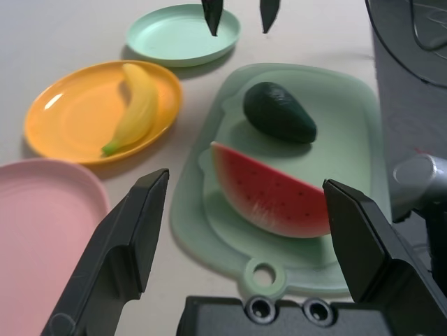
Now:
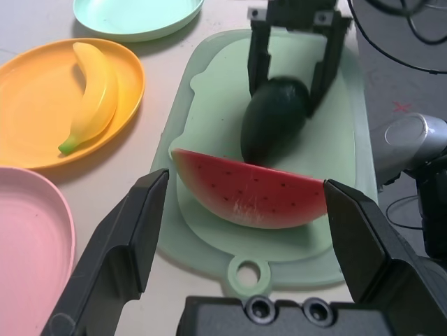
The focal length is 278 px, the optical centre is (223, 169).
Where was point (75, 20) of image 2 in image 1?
[125, 46]
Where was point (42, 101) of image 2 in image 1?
[91, 109]
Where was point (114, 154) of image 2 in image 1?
[148, 159]
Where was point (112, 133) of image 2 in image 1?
[150, 140]
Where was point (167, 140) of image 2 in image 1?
[197, 151]
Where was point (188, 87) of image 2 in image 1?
[219, 108]
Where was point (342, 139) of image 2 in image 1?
[359, 164]
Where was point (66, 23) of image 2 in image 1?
[118, 47]
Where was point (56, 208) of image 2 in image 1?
[95, 199]
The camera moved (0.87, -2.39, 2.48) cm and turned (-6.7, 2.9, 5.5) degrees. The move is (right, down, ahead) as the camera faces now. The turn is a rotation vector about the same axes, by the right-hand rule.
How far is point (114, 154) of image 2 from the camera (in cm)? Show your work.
Same point in image 1: (148, 159)
Lens distortion: small
Without the rotation = (148, 159) rotated by (6.7, -2.9, -5.5) degrees = (130, 134)
Shift in y = 134 - 154 = -20 px
Pixels from centre = 134 - 169 = -35 px
Depth = (focal length × move down - pixels from centre × move ahead) / shift = (278 × (-2.39) - (-35) × 2.48) / (-20) = (-664.42 - (-86.8)) / (-20) = -577.62 / (-20) = 28.9 cm
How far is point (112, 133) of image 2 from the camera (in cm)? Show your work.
Same point in image 1: (150, 140)
Lens distortion: small
Without the rotation = (150, 140) rotated by (6.7, -2.9, -5.5) degrees = (129, 114)
Shift in y = 114 - 133 = -19 px
Pixels from centre = 114 - 169 = -55 px
Depth = (focal length × move down - pixels from centre × move ahead) / shift = (278 × (-2.39) - (-55) × 2.48) / (-19) = (-664.42 - (-136.4)) / (-19) = -528.02 / (-19) = 27.8 cm
